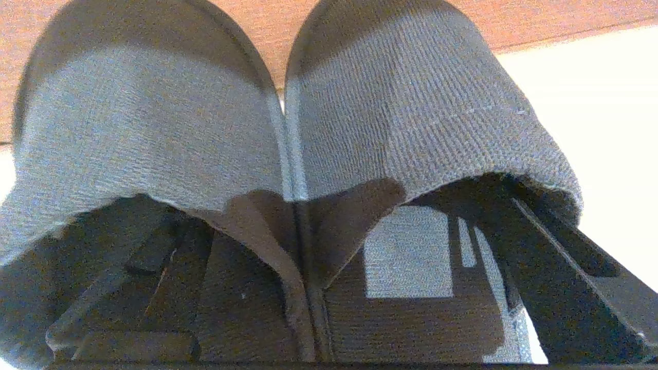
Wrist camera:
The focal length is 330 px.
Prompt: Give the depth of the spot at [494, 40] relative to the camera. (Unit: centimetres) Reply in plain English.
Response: The spot at [494, 40] appears at a camera distance of 21.0cm.

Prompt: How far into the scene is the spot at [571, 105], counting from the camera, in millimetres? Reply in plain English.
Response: The camera is separated from the spot at [571, 105] by 203mm.

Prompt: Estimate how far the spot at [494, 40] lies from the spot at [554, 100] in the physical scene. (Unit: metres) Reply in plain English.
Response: As the crow flies, the spot at [554, 100] to the spot at [494, 40] is 0.053m.

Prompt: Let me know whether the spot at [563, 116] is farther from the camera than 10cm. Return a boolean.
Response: True

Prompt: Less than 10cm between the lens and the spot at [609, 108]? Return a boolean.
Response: False

